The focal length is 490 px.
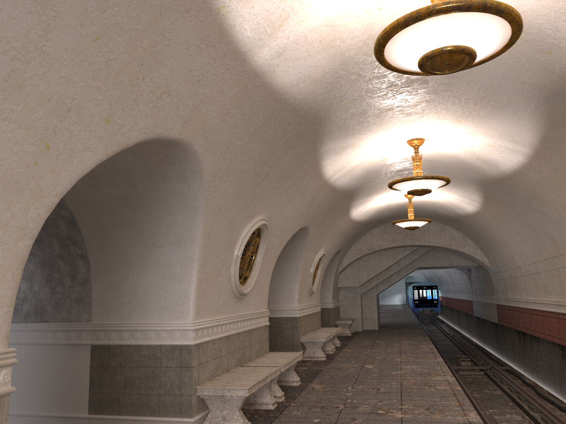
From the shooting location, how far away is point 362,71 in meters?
5.39

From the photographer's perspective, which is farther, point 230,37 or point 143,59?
point 230,37

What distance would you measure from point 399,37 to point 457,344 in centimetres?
2213

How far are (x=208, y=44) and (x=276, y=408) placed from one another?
486 cm

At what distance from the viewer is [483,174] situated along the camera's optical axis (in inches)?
377

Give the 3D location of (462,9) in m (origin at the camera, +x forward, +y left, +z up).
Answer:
(3.04, -1.12, 1.26)

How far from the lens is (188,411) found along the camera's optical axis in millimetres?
5383

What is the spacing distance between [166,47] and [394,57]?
1635 millimetres

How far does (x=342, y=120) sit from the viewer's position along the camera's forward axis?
657 centimetres

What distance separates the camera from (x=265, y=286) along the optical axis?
8.50 m

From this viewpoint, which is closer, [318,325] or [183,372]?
[183,372]

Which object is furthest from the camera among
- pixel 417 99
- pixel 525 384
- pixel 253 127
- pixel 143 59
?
pixel 525 384

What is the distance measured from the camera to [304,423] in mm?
5777

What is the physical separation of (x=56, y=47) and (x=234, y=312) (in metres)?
4.87

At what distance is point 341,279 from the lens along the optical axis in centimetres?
1854

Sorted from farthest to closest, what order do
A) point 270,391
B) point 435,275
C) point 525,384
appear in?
point 435,275, point 525,384, point 270,391

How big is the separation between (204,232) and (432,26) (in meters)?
3.31

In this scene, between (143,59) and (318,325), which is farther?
(318,325)

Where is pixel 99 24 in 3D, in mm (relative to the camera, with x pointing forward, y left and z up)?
(2817, 1053, 1078)

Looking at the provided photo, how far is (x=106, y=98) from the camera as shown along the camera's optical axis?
3.21m

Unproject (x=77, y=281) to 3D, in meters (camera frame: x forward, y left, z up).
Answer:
(5.91, 2.48, -0.84)

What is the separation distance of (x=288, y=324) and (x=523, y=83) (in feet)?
24.5

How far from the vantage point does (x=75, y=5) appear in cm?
262
